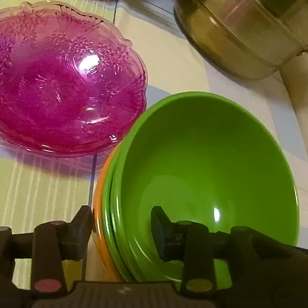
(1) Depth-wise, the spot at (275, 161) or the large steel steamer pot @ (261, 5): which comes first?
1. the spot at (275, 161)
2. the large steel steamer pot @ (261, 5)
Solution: 1
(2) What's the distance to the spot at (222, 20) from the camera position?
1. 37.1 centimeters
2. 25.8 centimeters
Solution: 1
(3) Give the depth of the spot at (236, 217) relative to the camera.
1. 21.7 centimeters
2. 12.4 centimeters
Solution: 1
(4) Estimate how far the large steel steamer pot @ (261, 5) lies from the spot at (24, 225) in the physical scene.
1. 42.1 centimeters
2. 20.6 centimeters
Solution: 1
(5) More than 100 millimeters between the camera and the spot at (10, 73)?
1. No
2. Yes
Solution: 2
